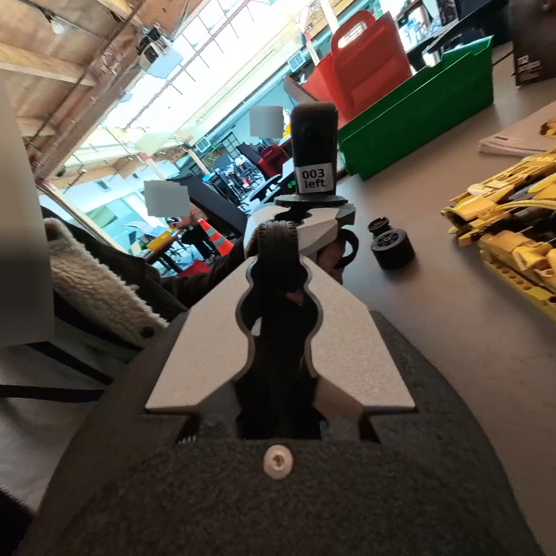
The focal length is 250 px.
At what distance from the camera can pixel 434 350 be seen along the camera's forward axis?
0.658ft

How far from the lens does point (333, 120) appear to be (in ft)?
0.78

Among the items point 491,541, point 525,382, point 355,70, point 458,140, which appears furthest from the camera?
point 355,70

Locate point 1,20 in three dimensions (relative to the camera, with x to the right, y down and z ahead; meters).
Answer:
(-3.066, -2.854, 2.999)

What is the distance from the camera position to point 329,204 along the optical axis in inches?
9.51

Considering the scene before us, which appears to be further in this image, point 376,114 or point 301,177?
point 376,114

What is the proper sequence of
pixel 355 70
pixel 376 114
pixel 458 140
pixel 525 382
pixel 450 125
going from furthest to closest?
1. pixel 355 70
2. pixel 376 114
3. pixel 450 125
4. pixel 458 140
5. pixel 525 382

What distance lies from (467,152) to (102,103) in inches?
228.54

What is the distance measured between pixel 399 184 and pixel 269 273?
0.44 metres

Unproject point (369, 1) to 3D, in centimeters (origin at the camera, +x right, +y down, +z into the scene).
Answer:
(163.4, -489.0, 465.6)

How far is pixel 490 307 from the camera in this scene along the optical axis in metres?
0.20

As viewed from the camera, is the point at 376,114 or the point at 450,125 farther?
the point at 376,114

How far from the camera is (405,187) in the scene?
1.467ft

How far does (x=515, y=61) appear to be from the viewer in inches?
17.70

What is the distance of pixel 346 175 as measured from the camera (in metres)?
0.71

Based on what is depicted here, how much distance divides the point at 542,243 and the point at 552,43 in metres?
0.47

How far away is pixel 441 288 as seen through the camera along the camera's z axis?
242mm

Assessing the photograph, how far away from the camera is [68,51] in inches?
155.76

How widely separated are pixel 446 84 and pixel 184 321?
62.9cm

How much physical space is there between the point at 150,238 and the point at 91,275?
3.88 m

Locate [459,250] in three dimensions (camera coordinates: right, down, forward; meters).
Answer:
(0.190, -0.028, 0.263)

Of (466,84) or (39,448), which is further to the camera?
(466,84)

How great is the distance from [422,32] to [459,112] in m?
3.76
